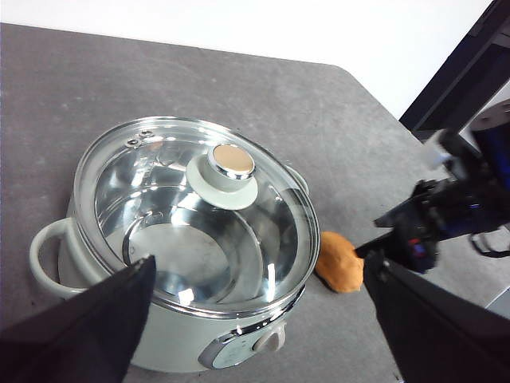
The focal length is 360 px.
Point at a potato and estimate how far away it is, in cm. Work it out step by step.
Position in the image: (342, 262)
Edge pixels: (335, 292), (345, 238)
Apparent size = √((345 - 335)² + (292 - 238)²) = 55 px
Real size ≈ 7.6 cm
Distance = focal length × real size / apparent size = 360 × 7.6 / 55 = 49.7 cm
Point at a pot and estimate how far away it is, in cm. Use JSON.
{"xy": [179, 339], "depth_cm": 29.6}
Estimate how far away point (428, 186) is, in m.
0.426
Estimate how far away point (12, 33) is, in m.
0.625
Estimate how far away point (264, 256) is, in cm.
41.6
